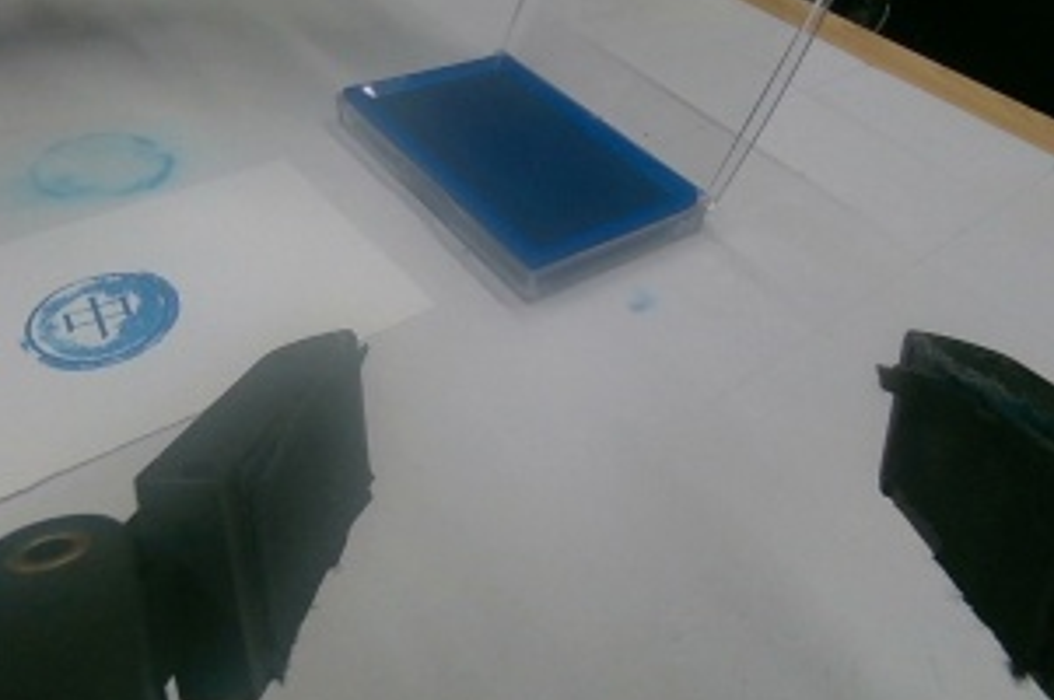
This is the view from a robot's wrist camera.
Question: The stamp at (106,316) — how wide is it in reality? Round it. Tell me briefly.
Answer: Around 4 centimeters across.

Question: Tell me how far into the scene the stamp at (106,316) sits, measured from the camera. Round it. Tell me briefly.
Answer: Depth: 23 centimeters.

